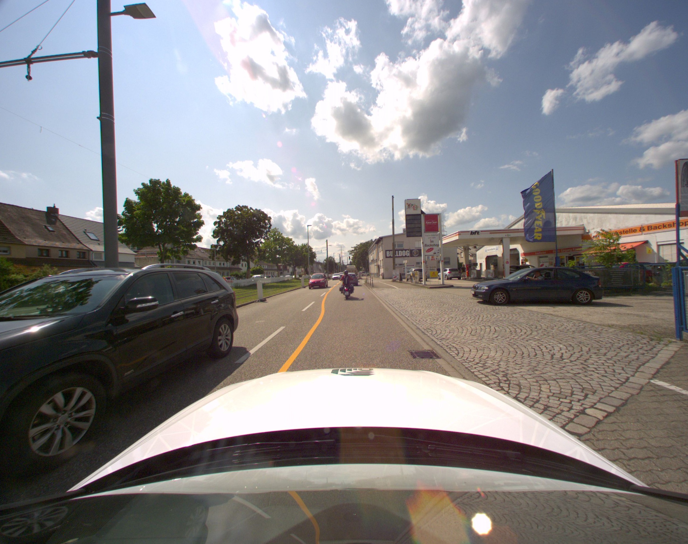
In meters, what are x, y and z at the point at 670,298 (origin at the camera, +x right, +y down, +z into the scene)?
(5.83, 0.50, 4.67)

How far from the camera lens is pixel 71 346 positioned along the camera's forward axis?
2.37 metres

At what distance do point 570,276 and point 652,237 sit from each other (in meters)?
17.2

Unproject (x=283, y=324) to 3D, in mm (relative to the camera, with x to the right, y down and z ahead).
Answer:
(-1956, 1605, 7702)

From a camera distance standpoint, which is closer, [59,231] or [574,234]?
[574,234]

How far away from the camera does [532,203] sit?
1318cm

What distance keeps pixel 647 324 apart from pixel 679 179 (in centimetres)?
327

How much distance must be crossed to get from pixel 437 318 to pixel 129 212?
23.8 meters

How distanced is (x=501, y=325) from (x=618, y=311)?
4502mm

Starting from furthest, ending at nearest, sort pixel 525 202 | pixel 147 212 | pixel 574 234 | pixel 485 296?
pixel 574 234
pixel 147 212
pixel 525 202
pixel 485 296

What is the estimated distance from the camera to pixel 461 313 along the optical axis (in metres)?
8.31

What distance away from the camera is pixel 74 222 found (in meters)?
35.0

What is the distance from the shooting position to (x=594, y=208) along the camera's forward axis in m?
23.6

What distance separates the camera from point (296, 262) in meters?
70.0

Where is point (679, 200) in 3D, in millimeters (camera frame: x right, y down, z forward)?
(5957, -1243, 4641)

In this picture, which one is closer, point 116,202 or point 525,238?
point 116,202

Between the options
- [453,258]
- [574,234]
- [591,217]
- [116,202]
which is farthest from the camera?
[453,258]

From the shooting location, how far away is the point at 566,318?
672cm

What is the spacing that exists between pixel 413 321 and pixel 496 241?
2655 centimetres

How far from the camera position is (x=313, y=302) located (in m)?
13.3

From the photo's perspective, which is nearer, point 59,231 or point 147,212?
point 147,212

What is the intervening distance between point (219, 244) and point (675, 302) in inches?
1642

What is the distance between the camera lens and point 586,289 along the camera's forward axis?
919cm
